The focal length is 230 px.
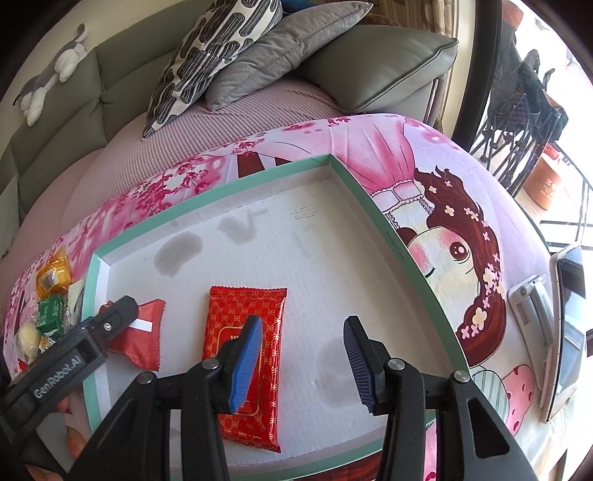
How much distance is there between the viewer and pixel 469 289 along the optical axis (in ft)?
0.49

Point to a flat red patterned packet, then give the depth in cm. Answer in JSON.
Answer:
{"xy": [269, 336], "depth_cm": 14.3}

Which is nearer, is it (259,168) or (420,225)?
(420,225)

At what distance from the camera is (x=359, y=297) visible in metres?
0.16

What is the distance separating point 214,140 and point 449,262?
1.185 feet

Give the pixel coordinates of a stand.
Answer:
[535,314]

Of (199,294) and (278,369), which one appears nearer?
(278,369)

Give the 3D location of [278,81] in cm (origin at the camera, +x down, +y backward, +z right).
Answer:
(-39.8, -38.7, -4.9)

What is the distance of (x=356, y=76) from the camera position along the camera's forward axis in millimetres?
295

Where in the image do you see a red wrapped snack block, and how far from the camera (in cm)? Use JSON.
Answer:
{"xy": [143, 342], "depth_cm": 13.9}

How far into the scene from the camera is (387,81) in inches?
11.08

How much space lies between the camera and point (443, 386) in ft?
0.22

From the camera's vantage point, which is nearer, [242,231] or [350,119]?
[242,231]

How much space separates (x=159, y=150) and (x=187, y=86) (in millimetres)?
139

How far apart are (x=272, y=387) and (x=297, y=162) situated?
7.48 inches

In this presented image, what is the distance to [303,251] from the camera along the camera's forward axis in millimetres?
185

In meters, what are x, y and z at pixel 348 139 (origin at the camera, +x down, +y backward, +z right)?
(-0.159, -0.263, 0.062)

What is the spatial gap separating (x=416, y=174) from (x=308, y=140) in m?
0.14

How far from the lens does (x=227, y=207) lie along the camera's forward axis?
0.702ft

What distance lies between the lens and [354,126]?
11.07 inches
